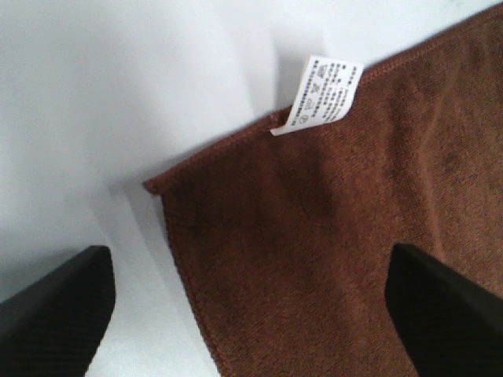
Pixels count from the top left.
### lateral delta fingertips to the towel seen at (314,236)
right: 0.026 metres

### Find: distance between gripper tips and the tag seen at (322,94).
roughly 0.070 metres

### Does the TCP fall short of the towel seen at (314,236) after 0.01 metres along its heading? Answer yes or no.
yes

